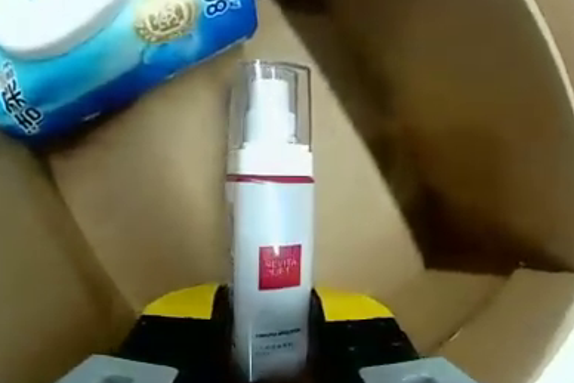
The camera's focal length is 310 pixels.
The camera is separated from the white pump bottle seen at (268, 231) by 95 mm.
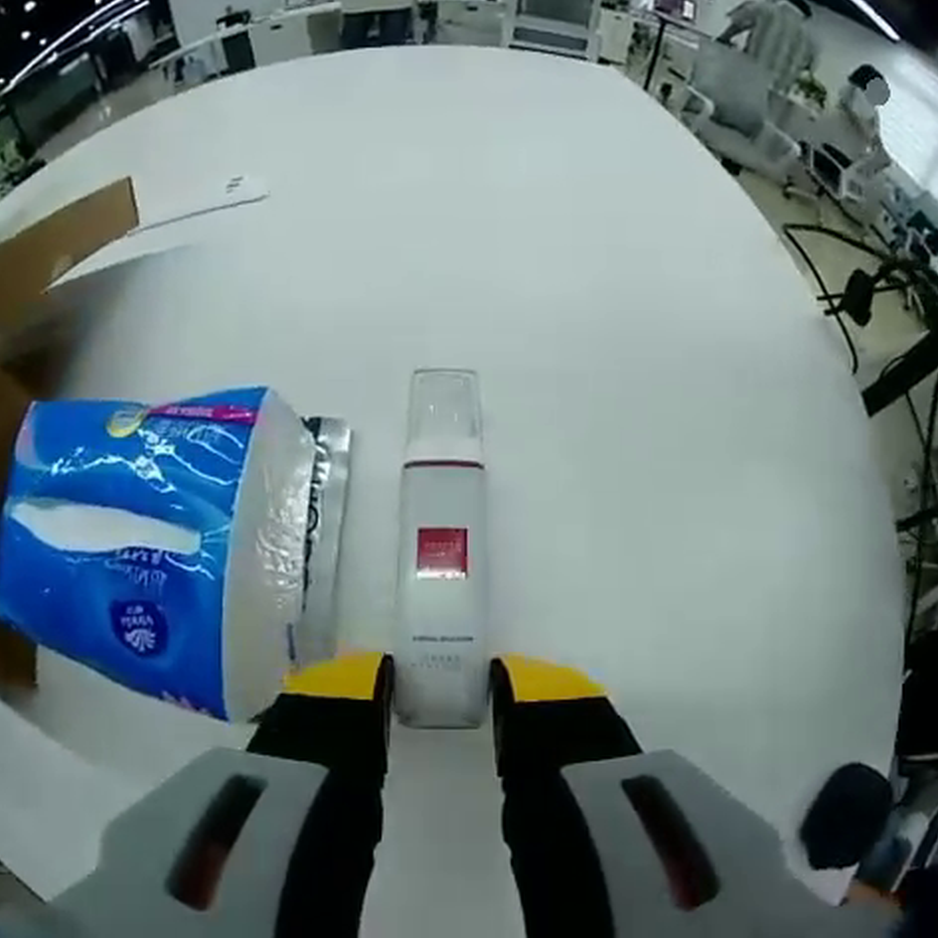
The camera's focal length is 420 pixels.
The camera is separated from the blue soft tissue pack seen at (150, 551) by 92 mm.
